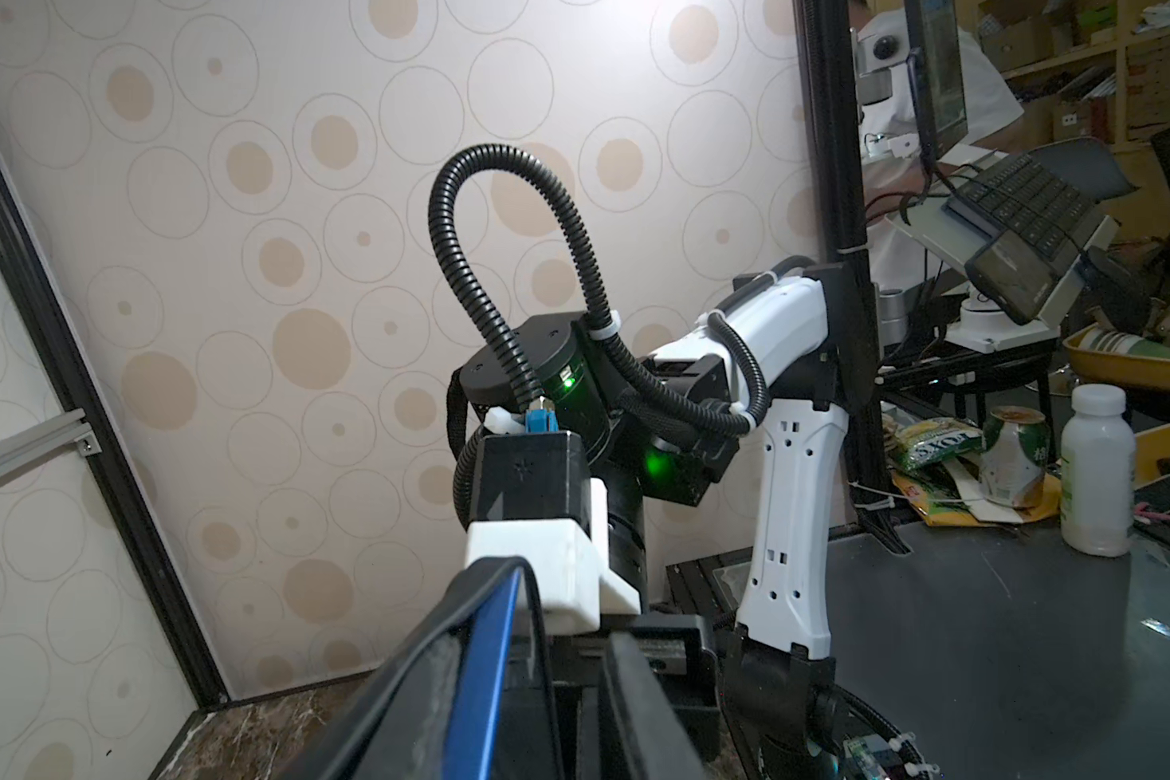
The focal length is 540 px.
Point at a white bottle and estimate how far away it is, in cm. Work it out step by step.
Position in the image: (1100, 439)
Edges: (1097, 555), (1099, 384)
Apparent span = sqrt((1099 - 1097)**2 + (555 - 384)**2) = 171 px
Physical span ~ 18.9 cm
Depth = focal length * physical span / apparent span = 540 * 18.9 / 171 = 59.7 cm
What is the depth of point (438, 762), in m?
0.06
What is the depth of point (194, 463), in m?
0.76
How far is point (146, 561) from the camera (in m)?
0.77
